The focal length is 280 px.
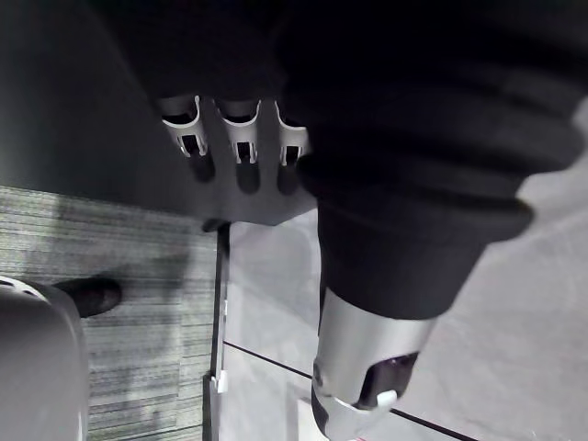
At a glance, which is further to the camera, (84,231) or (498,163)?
(84,231)

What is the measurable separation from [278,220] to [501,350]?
0.322m

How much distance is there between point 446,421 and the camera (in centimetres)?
21.3

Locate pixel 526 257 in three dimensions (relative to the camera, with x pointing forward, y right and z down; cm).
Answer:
(17.9, 14.6, 1.9)

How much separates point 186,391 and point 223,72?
2.283ft

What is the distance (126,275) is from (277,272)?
13.44 inches

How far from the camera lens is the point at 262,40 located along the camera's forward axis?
0.179 ft

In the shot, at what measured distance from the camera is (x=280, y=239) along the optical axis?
45.9 centimetres

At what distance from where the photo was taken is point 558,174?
0.556 ft

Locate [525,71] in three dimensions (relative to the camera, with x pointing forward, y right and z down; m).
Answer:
(0.036, 0.029, -0.021)

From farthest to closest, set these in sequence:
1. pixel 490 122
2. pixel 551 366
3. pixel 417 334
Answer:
pixel 551 366, pixel 417 334, pixel 490 122

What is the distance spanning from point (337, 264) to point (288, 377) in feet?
1.274

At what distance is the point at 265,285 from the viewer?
19.17 inches

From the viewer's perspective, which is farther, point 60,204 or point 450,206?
point 60,204

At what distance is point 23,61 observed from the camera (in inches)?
5.01

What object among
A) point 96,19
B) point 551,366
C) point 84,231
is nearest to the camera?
point 96,19

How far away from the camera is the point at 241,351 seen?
0.538m

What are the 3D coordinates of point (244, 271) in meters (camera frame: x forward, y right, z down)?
(0.566, -0.117, 0.089)

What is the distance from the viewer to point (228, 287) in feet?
2.094

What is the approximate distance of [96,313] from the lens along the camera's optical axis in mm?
518

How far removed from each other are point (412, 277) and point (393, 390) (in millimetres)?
35

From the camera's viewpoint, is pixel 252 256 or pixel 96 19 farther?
pixel 252 256

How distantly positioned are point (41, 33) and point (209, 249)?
1.917ft
